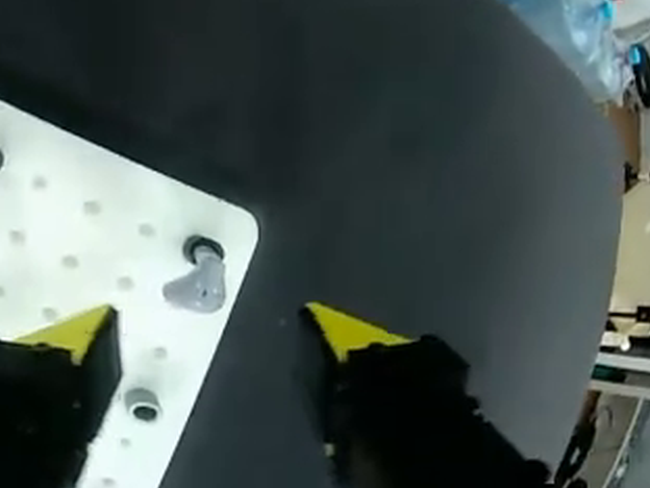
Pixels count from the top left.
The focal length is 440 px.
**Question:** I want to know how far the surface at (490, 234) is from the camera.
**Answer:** About 9.6 inches.

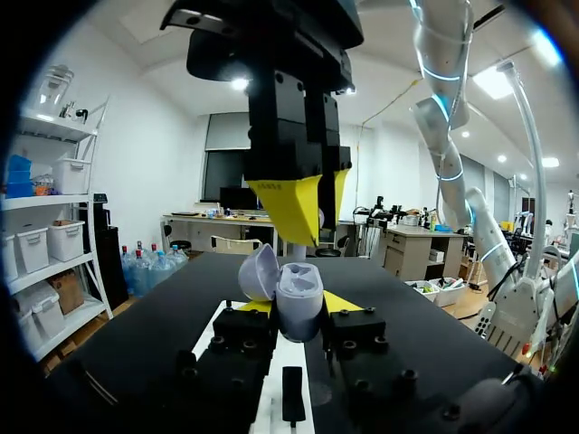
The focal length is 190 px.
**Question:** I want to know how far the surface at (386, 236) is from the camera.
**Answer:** About 78.7 inches.

